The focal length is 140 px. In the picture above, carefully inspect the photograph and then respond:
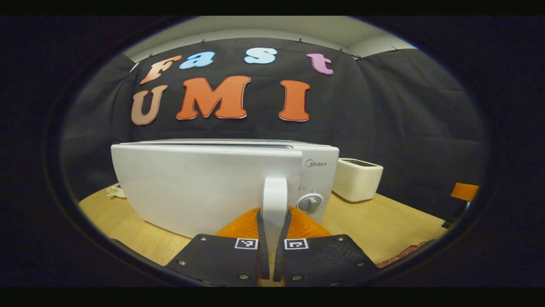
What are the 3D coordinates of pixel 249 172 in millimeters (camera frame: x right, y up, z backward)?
(-20, -18, -120)

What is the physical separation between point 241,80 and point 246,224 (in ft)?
2.35

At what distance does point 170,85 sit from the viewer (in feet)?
1.84

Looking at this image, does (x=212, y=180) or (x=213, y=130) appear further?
(x=213, y=130)

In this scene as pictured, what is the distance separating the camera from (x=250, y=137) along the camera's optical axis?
0.64 meters

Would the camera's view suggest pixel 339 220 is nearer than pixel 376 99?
Yes

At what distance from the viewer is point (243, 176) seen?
0.12m

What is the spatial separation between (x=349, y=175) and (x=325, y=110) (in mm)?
369

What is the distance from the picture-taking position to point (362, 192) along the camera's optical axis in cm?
31.6

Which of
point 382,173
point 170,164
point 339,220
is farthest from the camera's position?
point 382,173

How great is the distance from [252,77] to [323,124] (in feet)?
1.44

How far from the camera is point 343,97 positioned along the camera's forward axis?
0.55 meters

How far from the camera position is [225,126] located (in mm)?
658

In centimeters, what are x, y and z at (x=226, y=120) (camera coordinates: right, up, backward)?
(-22.4, 18.3, -65.2)

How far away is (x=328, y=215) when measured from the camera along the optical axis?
0.29 metres

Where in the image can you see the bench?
(383, 222)

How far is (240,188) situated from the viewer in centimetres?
12.4

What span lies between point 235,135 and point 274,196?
593 mm
